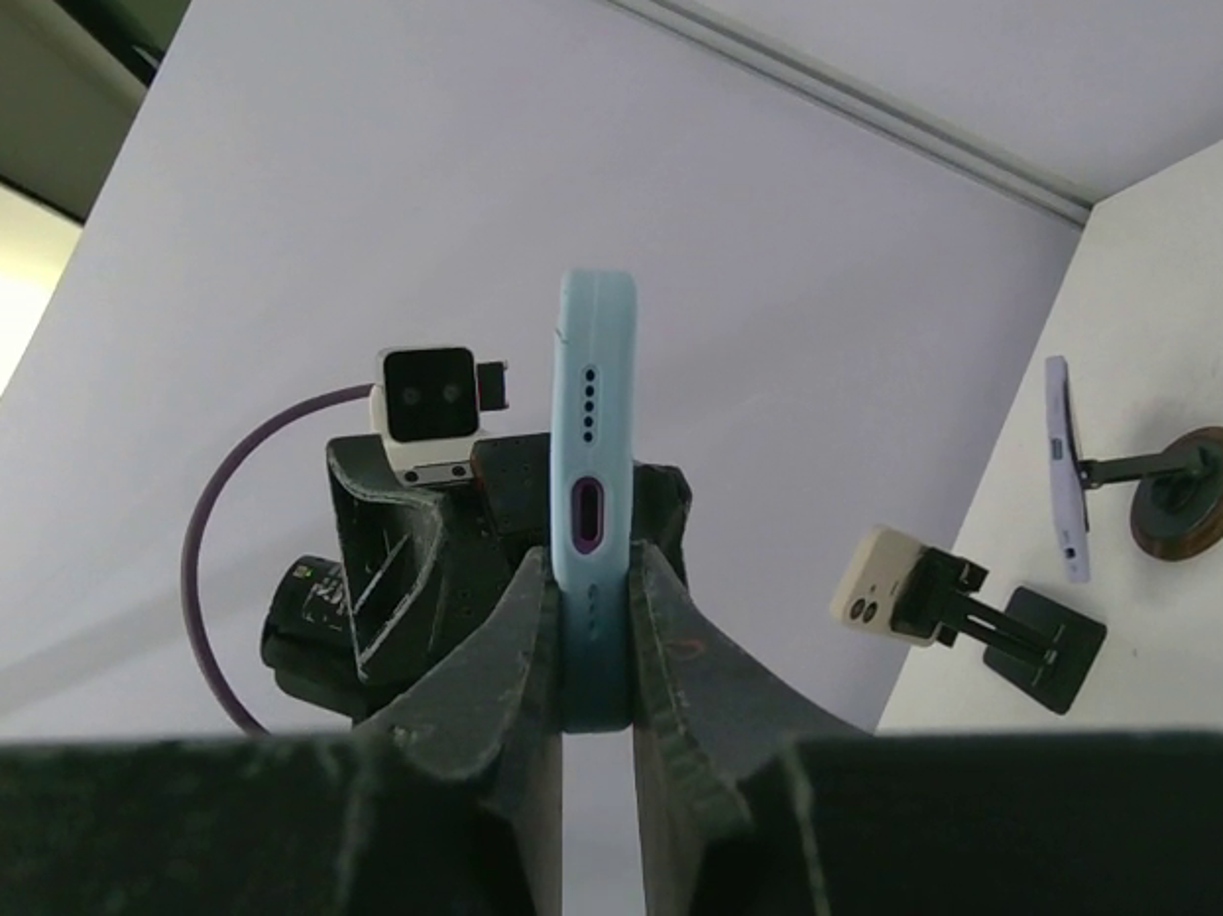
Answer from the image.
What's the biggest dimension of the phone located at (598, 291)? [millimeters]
65 millimeters.
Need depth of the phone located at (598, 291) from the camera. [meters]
0.122 meters.
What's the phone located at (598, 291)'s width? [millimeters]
12 millimeters.
